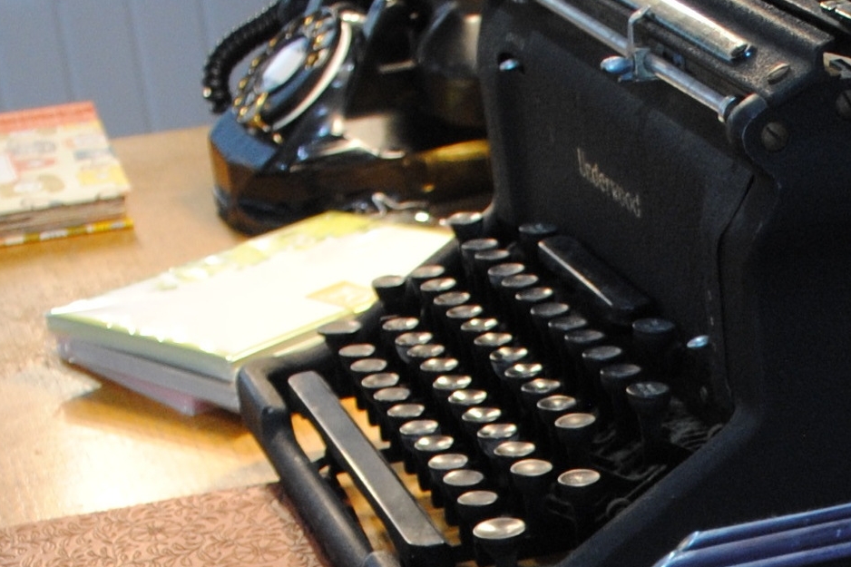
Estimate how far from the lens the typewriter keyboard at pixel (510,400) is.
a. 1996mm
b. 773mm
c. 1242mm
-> c
